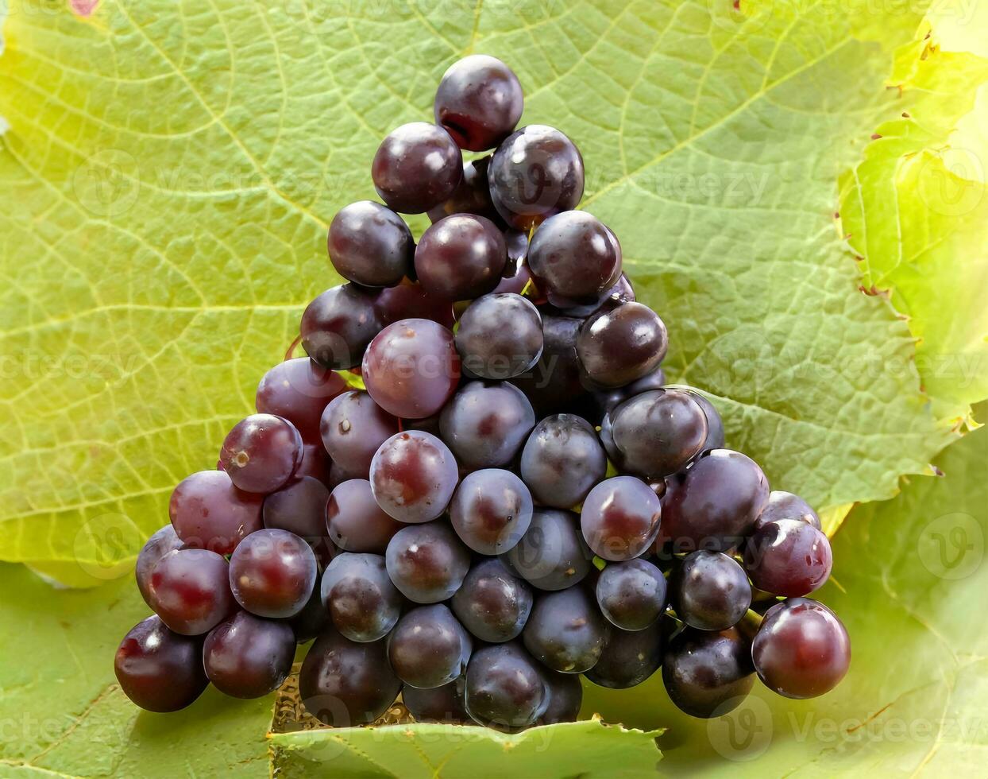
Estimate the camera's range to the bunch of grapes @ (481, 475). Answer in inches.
10.0 in
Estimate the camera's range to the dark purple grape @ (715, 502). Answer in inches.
10.2 in
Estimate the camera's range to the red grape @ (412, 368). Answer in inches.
9.9 in
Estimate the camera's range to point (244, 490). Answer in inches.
10.7 in
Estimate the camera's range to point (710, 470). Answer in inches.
10.3 in
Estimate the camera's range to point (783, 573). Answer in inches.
10.3 in
